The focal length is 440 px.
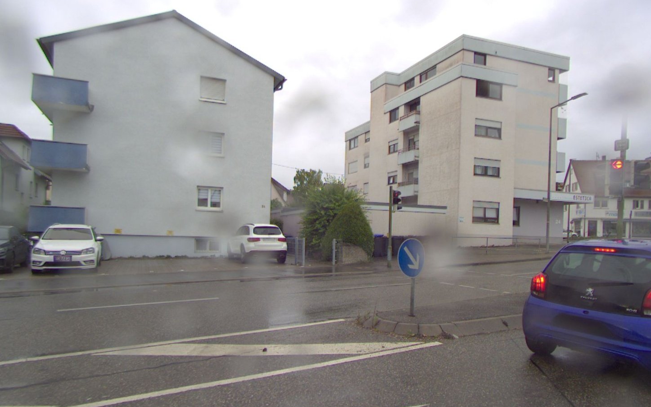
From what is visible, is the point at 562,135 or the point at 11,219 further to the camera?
the point at 562,135

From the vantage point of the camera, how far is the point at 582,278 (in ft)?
16.2

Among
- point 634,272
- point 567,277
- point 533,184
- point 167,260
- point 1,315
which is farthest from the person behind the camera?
point 533,184

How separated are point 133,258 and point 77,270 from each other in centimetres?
748

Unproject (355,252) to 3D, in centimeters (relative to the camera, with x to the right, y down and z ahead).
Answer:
(127, 202, 1876)

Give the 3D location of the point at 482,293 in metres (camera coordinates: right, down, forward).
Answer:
(3.23, 1.79, 9.21)

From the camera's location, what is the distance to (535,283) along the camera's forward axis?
17.0 feet

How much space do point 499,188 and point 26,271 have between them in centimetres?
3056

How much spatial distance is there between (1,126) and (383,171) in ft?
110

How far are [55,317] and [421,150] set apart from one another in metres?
29.8

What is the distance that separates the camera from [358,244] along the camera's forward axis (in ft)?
61.9

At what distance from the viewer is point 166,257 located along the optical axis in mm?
20960

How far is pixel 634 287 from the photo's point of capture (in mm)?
4514

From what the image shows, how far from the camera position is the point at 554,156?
3851 centimetres

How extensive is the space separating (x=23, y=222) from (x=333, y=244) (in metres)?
16.0

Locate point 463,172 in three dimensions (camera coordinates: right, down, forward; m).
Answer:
(9.90, -2.11, 32.67)

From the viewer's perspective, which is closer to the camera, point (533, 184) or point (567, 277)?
point (567, 277)

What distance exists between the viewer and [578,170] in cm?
7606

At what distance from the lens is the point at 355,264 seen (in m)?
18.4

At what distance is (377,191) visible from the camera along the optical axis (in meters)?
42.9

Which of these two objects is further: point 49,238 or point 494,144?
point 494,144

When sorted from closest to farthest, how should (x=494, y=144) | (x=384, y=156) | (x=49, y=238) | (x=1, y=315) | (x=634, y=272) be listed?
(x=634, y=272)
(x=1, y=315)
(x=49, y=238)
(x=494, y=144)
(x=384, y=156)

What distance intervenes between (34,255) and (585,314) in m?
13.3
